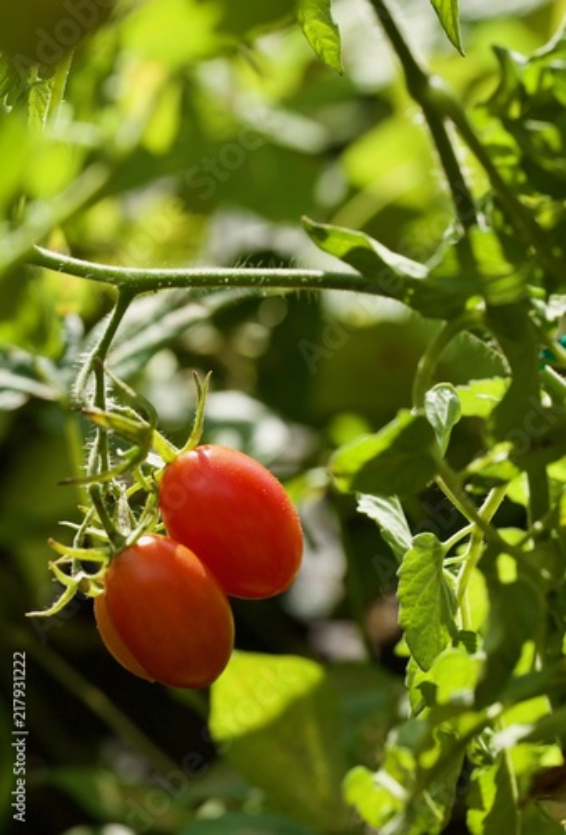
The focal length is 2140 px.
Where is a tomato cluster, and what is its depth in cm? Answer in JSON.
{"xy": [199, 566], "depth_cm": 57.3}
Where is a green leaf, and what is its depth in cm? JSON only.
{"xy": [403, 271], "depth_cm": 51.3}
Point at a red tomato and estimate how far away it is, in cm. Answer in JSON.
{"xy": [166, 615], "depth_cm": 56.1}
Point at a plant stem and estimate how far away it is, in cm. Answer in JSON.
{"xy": [204, 278], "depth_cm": 57.1}
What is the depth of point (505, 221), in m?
0.522
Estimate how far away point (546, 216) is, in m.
0.529
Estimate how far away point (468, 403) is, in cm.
57.6
